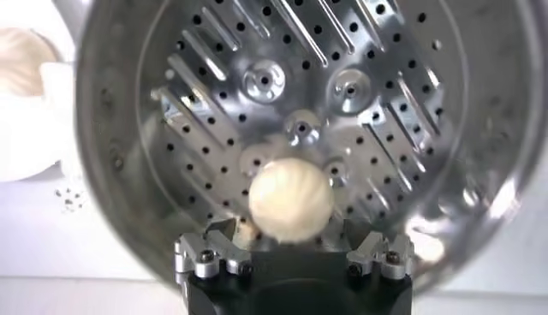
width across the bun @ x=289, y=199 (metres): 0.072
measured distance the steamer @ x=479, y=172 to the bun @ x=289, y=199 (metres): 0.150
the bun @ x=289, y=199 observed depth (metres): 0.229
